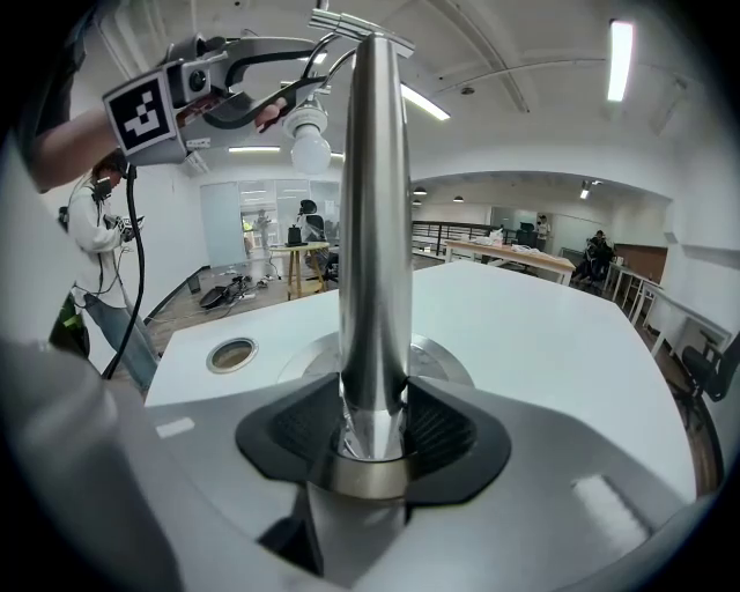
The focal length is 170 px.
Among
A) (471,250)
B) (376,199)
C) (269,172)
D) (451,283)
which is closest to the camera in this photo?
(376,199)

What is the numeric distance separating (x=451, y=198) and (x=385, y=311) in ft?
21.455

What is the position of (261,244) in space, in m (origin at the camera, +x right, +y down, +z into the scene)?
(-3.370, -1.364, 4.464)

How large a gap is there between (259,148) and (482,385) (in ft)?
16.571

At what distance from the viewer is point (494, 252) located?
4.472 feet

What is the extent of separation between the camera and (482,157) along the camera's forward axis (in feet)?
9.004

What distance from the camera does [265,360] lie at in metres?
0.180

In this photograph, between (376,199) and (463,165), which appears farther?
(463,165)

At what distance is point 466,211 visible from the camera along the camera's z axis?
16.967ft

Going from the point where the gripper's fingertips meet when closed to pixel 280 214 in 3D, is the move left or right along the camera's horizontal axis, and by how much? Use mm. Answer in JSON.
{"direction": "left", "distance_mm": 2870}

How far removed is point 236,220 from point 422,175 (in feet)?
17.157

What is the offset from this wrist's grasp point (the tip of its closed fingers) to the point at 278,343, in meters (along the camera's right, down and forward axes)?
(-0.125, 0.018, 0.102)

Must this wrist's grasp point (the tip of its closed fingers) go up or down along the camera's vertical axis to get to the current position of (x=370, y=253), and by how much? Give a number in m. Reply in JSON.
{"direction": "up", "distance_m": 0.069}

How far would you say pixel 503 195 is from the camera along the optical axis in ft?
13.766

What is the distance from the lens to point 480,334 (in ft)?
0.764

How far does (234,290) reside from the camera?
7.375ft

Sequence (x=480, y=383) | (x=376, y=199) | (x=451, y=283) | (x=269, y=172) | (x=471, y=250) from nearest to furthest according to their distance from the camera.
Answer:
1. (x=376, y=199)
2. (x=480, y=383)
3. (x=451, y=283)
4. (x=471, y=250)
5. (x=269, y=172)

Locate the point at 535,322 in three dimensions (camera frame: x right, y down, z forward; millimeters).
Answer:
(296, 58, 252)

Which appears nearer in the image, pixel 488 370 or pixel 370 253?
pixel 370 253

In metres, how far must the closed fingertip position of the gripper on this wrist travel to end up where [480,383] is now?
0.136

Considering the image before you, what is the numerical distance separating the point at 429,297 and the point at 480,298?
0.117 meters

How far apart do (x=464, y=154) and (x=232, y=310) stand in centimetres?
512.4

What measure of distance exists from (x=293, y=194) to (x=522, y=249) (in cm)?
568.6

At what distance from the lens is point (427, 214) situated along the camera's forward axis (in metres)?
5.595

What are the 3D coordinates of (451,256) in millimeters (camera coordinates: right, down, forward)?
(789, -366, 1720)

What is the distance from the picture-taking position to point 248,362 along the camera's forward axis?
0.171m
